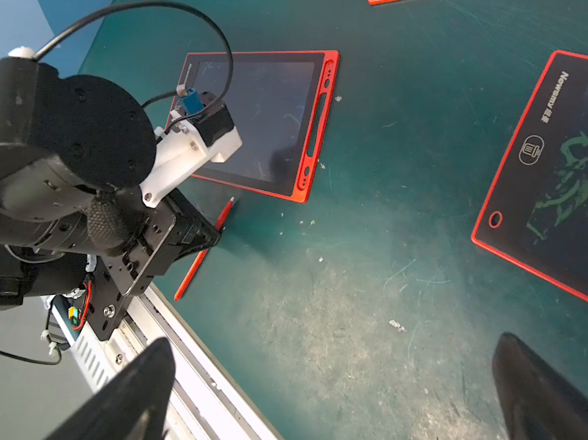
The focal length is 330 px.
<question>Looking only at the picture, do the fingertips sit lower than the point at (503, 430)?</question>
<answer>No.</answer>
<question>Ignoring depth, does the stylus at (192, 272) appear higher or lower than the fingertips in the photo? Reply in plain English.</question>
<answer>The stylus at (192, 272) is higher in the photo.</answer>
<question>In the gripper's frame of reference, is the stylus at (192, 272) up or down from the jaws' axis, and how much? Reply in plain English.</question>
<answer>In the gripper's own frame, the vertical correction needed to align with the stylus at (192, 272) is 158mm down.</answer>
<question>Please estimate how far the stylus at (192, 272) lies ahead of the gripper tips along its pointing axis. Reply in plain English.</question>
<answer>The forward offset of the stylus at (192, 272) from the gripper's fingertips along the gripper's pointing direction is 209mm.</answer>
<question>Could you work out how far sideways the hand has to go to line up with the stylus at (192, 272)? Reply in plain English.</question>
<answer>Seen from the wrist camera, the stylus at (192, 272) is offset from the fingertips by 147mm left.</answer>
